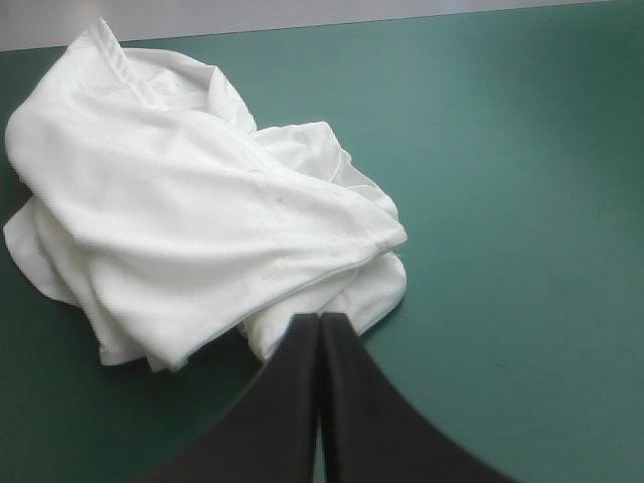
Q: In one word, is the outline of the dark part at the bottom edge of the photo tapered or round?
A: Tapered
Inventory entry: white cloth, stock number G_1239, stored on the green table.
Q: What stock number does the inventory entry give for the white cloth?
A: The stock number given for the white cloth is G_1239.
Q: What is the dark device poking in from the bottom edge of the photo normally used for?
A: It is a gripper, used for grasping and moving objects.
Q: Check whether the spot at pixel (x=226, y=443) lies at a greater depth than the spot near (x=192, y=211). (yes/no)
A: no
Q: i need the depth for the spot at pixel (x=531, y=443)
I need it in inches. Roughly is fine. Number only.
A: 9
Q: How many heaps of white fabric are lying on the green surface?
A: Just one
